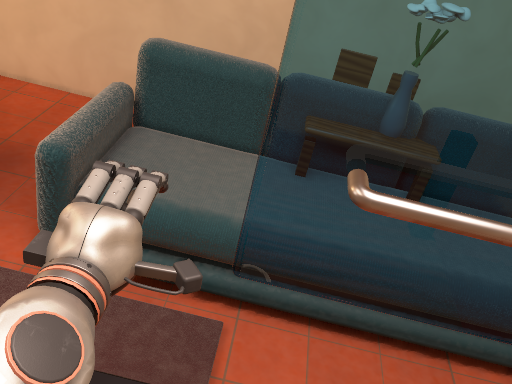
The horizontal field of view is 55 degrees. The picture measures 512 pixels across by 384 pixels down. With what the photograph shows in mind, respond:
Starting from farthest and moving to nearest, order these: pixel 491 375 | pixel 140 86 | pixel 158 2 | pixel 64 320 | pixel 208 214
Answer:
1. pixel 158 2
2. pixel 140 86
3. pixel 491 375
4. pixel 208 214
5. pixel 64 320

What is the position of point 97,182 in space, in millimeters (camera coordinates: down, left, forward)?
(-9, 144, 443)

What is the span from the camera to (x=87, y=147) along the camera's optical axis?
74.85 inches

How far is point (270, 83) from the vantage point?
2.213 metres

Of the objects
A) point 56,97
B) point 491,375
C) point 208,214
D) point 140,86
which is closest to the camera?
point 208,214

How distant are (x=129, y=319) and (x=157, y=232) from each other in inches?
13.56

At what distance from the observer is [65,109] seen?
321.9 centimetres

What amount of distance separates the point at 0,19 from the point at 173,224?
7.664ft

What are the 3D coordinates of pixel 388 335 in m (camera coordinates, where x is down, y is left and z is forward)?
(0.574, -0.530, 1.950)

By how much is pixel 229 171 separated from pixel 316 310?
2.328ft

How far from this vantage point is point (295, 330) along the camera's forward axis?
2.004 m

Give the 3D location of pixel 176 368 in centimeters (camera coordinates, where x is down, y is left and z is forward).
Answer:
(62.0, 27.9, 171.1)

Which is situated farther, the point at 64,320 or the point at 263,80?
the point at 263,80

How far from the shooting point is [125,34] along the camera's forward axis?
318.5cm

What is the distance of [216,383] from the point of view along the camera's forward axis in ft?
5.641

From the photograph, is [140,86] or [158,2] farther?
[158,2]

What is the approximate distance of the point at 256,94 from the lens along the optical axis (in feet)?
7.315

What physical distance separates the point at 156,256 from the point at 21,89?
207.5 cm

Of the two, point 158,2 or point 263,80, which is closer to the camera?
point 263,80

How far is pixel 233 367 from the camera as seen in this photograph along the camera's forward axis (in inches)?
70.48

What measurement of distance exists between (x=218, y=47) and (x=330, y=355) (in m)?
2.068

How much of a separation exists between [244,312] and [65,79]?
2.277 m

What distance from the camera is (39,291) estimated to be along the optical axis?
336mm
